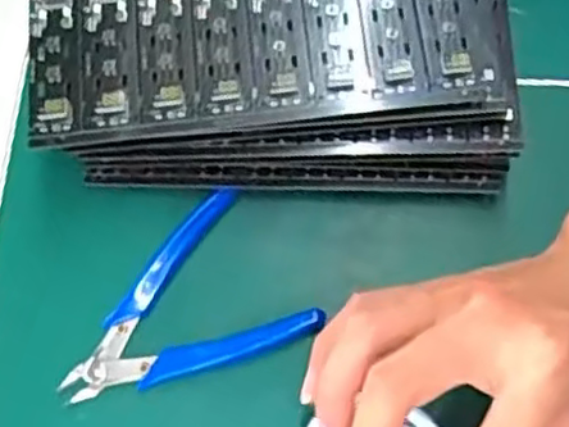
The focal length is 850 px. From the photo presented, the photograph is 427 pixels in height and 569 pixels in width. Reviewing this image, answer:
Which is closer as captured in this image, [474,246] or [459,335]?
[459,335]

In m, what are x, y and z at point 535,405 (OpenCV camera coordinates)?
(0.083, 0.063, 0.289)

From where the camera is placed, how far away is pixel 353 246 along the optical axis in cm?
41.0

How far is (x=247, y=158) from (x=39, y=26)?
112 mm

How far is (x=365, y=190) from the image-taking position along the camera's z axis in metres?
0.408

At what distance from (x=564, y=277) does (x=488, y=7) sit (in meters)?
0.132

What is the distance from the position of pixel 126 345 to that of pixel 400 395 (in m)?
0.150

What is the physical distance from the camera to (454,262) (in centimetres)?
41.1

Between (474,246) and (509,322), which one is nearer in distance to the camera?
(509,322)

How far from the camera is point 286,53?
14.57 inches

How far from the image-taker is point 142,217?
41.1cm

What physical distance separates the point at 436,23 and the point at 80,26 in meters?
0.160

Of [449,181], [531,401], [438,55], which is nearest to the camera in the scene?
[531,401]

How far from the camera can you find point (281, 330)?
39.2cm

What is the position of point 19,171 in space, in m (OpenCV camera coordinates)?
(-0.124, -0.020, 0.399)

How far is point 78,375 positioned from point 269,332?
88mm

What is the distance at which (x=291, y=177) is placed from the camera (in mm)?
403

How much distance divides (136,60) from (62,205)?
0.081 metres

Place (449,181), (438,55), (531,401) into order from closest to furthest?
(531,401) → (438,55) → (449,181)

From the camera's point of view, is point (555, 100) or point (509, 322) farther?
point (555, 100)

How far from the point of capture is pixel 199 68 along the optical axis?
0.371 meters

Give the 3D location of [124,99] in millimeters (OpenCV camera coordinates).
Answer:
(-69, -50, 364)

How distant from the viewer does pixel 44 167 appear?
403 mm
